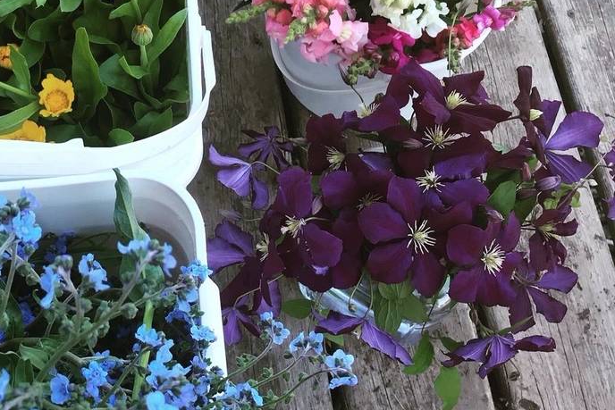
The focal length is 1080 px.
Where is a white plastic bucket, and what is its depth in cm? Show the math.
Pixel: (330, 80)
Opposite edges: (290, 91), (501, 4)
Apparent span = sqrt((501 - 290)**2 + (91 - 4)**2) = 228 px
Actual span ~ 21.8 cm
Distance from the camera = focal length * actual span / apparent span = 1080 * 21.8 / 228 = 103.3 cm
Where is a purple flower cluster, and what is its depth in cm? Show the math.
Pixel: (416, 210)
Opposite edges: (208, 246), (612, 160)
Apparent span = sqrt((612 - 208)**2 + (246 - 160)**2) = 413 px
Actual span ~ 31.5 cm
Distance from the camera = focal length * actual span / apparent span = 1080 * 31.5 / 413 = 82.4 cm
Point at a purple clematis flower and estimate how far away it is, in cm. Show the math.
Pixel: (496, 350)
Opposite edges: (442, 362), (553, 340)
Apparent span = sqrt((553 - 442)**2 + (362 - 340)**2) = 113 px
Actual span ~ 8.8 cm
Distance from the camera = focal length * actual span / apparent span = 1080 * 8.8 / 113 = 84.1 cm
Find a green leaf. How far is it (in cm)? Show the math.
Pixel: (86, 75)
Opposite edges: (80, 29), (92, 113)
Apparent span = sqrt((92 - 80)**2 + (113 - 29)**2) = 85 px
Actual span ~ 6.8 cm
Distance from the camera = focal length * actual span / apparent span = 1080 * 6.8 / 85 = 86.4 cm
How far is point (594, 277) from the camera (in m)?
1.027
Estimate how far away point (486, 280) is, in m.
0.793
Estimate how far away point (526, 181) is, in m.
0.827
